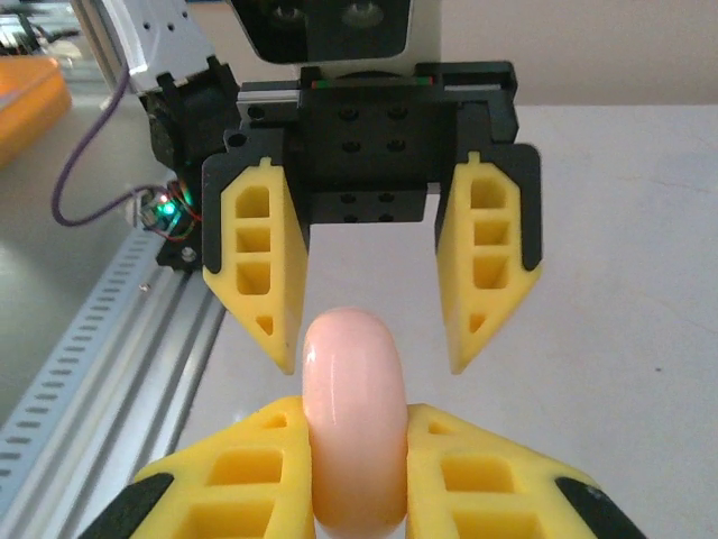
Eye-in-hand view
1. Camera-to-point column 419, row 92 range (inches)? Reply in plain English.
I'd say 5.6 in.
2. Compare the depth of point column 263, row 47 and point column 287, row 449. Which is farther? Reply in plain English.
My answer is point column 263, row 47.
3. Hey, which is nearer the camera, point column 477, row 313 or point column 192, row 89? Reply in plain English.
It looks like point column 477, row 313 is nearer.
